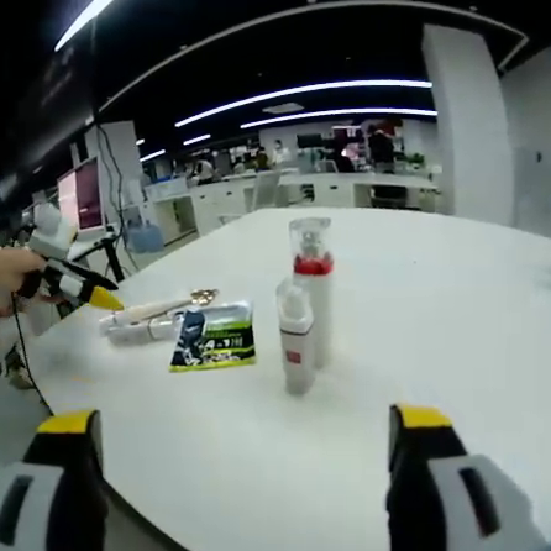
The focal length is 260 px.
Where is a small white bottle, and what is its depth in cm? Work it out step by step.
Pixel: (294, 311)
Edges: (281, 337), (313, 334)
Size in the image = sqrt((313 - 281)^2 + (337 - 334)^2) = 32 px
Real size ≈ 2.9 cm
Distance from the camera = focal length * real size / size in the image = 260 * 2.9 / 32 = 23.6 cm
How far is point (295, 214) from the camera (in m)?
1.008
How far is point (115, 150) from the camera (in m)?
3.911
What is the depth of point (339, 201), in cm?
213.1
